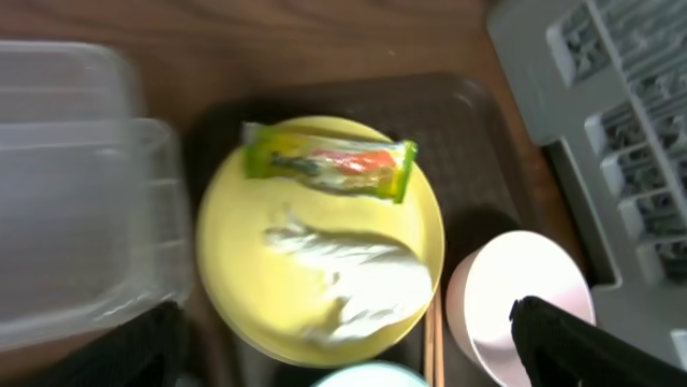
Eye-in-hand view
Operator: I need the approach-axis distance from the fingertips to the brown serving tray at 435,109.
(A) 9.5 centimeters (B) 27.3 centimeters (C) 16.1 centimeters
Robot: (B)
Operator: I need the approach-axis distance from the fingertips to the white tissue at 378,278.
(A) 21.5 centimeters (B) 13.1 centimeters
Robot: (B)
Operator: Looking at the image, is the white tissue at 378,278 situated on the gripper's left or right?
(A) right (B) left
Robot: (A)
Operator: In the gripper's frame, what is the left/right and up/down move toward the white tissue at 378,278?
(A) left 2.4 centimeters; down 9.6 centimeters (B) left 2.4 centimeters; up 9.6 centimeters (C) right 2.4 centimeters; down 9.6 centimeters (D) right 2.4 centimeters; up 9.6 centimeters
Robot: (C)
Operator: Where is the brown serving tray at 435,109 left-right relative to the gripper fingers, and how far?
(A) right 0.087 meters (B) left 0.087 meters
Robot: (A)
